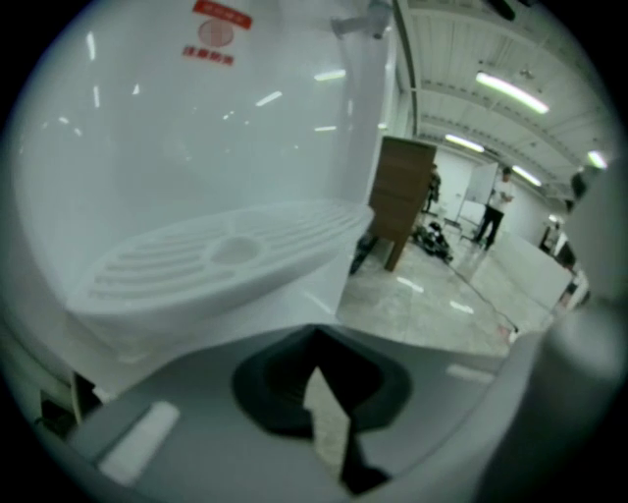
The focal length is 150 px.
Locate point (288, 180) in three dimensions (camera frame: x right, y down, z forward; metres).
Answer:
(-0.020, -0.055, 0.106)

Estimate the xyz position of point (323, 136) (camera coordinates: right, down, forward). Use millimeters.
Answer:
(7, -105, 114)

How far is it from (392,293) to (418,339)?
271mm

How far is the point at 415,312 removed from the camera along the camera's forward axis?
0.604 metres

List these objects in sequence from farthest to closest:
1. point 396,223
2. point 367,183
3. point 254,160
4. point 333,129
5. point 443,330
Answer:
1. point 396,223
2. point 443,330
3. point 367,183
4. point 333,129
5. point 254,160

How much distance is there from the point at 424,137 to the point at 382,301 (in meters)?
5.906

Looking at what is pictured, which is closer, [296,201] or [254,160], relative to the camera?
[254,160]

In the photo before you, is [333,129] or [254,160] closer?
[254,160]

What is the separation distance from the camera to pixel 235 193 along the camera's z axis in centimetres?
7.8

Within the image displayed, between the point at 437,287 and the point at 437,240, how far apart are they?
85.1 centimetres

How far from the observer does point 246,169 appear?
0.255 feet

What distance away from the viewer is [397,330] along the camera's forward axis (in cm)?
51.8

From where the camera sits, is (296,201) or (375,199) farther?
(375,199)

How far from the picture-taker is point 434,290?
77.2 cm

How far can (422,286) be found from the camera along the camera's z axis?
2.603 feet

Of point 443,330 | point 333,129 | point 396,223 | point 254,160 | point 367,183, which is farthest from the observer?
point 396,223

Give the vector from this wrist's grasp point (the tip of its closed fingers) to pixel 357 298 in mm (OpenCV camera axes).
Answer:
(186, 161, 544)

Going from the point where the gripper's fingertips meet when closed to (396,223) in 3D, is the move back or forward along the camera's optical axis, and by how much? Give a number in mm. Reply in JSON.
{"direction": "forward", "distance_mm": 656}

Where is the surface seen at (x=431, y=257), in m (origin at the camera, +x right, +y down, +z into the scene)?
(1.077, 0.055, 1.177)

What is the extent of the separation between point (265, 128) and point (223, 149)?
1.24 inches

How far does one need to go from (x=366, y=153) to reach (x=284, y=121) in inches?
4.58

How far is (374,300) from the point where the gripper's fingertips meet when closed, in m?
0.634

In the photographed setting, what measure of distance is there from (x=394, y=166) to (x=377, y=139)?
687 mm

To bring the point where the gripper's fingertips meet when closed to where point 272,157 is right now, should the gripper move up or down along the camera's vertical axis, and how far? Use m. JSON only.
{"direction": "up", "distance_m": 0.117}

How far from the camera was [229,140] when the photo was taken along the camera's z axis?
6.2 cm

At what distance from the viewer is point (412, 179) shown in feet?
2.091

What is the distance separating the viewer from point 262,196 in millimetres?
94
